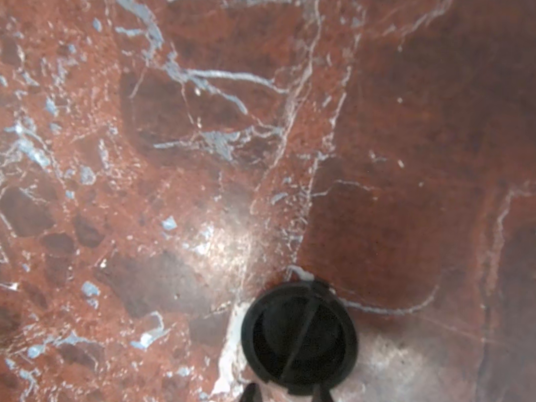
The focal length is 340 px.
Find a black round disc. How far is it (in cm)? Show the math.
Position in the image: (299, 335)
Edges: (248, 362), (349, 316)
Size in pixels = sqrt((349 - 248)^2 + (362 - 316)^2) = 111 px
Actual size: about 3.4 cm
Distance from the camera = focal length * actual size / size in pixels = 340 * 3.4 / 111 = 10.4 cm
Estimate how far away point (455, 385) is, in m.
0.11
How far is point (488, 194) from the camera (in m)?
0.09
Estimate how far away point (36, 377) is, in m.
0.13
